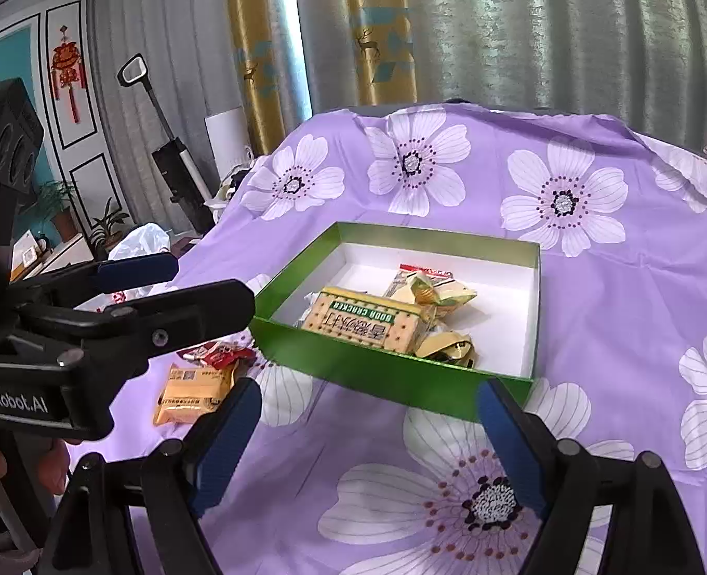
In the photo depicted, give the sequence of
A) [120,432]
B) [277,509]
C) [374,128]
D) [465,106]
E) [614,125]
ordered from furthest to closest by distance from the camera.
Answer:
[374,128] → [465,106] → [614,125] → [120,432] → [277,509]

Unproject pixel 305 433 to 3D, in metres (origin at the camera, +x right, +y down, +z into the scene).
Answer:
(-0.044, 0.129, 0.260)

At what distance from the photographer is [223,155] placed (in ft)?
3.69

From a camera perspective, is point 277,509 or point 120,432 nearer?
point 277,509

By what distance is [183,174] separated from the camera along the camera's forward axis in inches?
48.81

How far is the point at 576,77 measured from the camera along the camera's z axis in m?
0.62

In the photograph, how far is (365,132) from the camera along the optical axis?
574mm

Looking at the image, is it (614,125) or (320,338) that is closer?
(320,338)

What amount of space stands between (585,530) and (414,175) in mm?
617

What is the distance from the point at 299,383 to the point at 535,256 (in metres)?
0.30

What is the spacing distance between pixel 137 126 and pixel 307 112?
1.30 m

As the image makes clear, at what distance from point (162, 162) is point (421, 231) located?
1.30 metres

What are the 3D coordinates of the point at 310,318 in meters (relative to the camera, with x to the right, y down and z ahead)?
(-0.039, 0.029, 0.290)

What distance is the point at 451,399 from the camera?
233 millimetres

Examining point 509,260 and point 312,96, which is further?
point 312,96

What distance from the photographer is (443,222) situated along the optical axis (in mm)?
557

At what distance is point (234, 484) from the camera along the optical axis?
220mm

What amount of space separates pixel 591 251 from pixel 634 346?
0.614 ft

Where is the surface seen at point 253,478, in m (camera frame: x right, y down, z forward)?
(-0.087, 0.159, 0.224)

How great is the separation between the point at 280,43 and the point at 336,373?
1164mm

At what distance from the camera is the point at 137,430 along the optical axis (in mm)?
268

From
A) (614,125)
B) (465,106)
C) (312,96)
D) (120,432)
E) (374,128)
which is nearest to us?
(120,432)

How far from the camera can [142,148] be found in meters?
1.56
